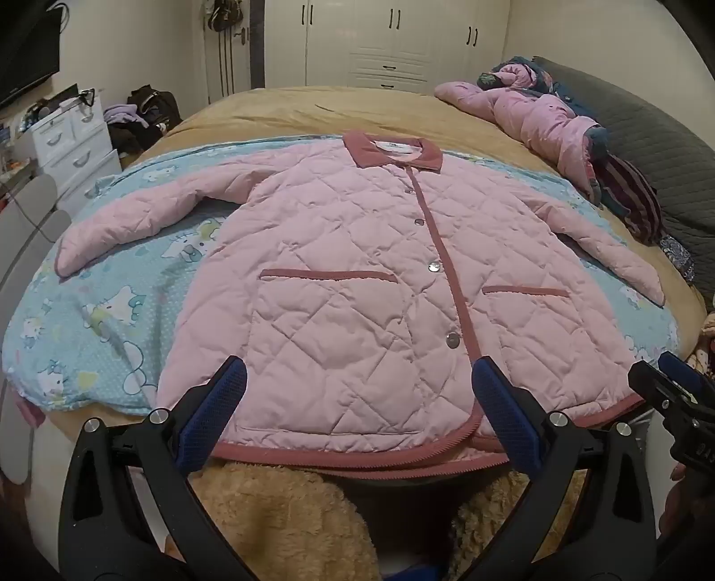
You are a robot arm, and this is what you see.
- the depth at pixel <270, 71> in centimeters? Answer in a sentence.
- It's 192.5 centimeters away.
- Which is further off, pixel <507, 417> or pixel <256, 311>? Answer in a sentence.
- Pixel <256, 311> sits farther back.
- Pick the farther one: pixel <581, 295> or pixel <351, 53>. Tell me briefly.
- Looks like pixel <351, 53>.
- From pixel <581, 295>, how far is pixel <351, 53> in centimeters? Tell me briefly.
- Roughly 271.1 centimeters.
